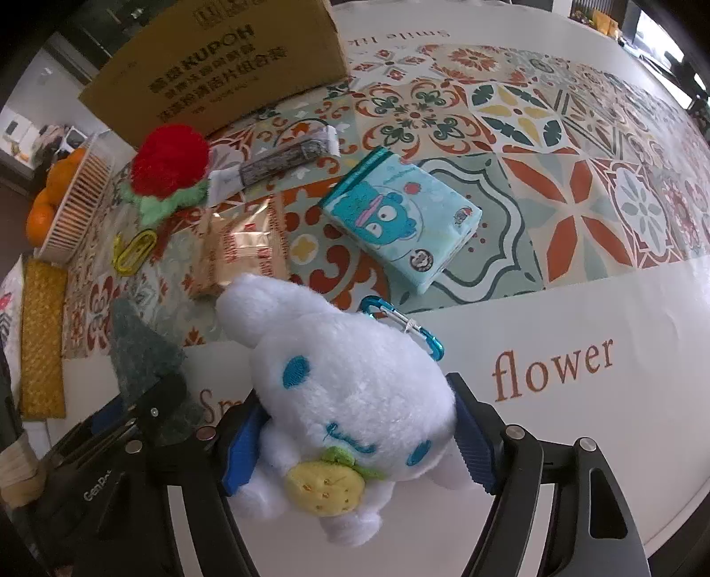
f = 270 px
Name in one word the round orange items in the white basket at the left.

Oranges

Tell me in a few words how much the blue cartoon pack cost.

Can't tell from the photo.

I'd like to know the distance between the blue cartoon pack at (x=400, y=218) and the white bunny toy at (x=355, y=391). In cm, please. No need to be exact. Answer in JSON.

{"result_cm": 9}

Please estimate how far point (x=314, y=262) lies from the spot at (x=555, y=435). In cm, please. No need to be exact. Answer in JSON.

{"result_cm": 18}

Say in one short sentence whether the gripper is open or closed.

The gripper is open, with its jaws spread apart on either side of a white plush toy.

